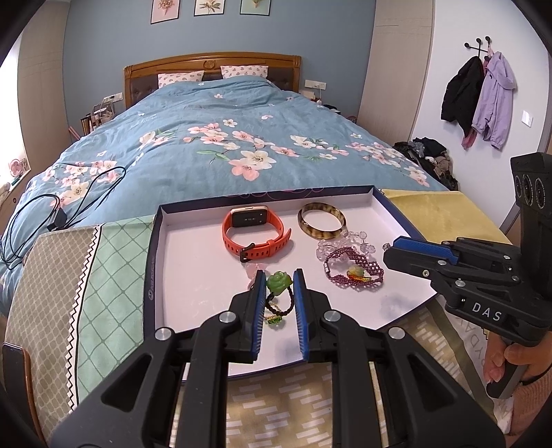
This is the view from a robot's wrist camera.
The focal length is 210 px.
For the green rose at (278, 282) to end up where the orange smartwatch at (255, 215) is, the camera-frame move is 3 cm to the left, 4 cm up and 11 cm forward.
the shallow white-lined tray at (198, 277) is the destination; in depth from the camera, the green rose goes farther
